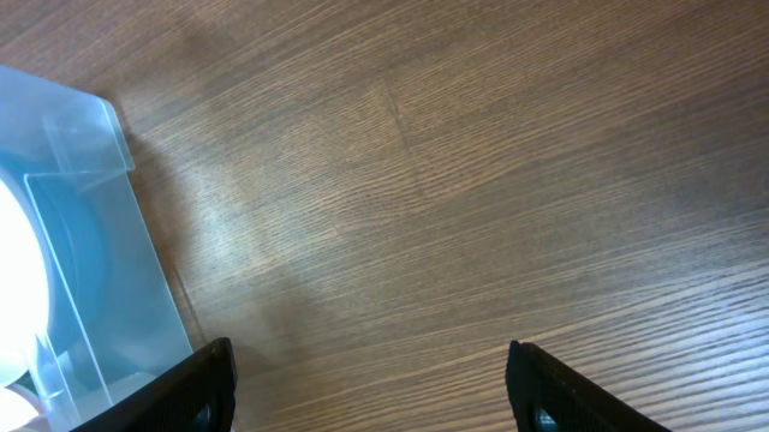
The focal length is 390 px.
> Moving forward 0.06m along where it's aimed, does the hand stay short of the container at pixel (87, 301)?
yes
> need to line the fingers up with the container, which way, left or right?
left
